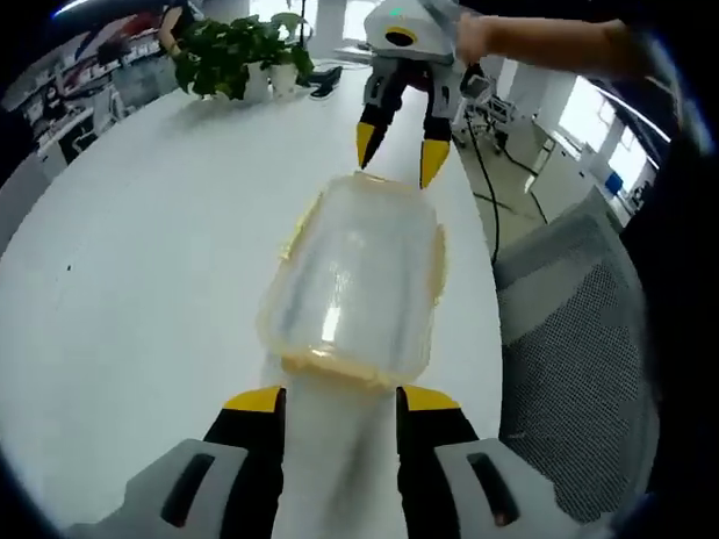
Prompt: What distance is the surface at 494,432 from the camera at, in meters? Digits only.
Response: 0.173

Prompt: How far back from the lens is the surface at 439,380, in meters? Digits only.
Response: 0.200

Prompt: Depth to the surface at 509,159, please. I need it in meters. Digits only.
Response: 2.755

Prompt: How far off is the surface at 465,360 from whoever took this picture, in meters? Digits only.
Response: 0.215

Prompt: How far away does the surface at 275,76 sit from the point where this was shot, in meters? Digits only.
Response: 0.456

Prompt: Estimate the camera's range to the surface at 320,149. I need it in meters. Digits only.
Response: 0.383

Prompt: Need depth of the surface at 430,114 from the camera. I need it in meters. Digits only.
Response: 0.187

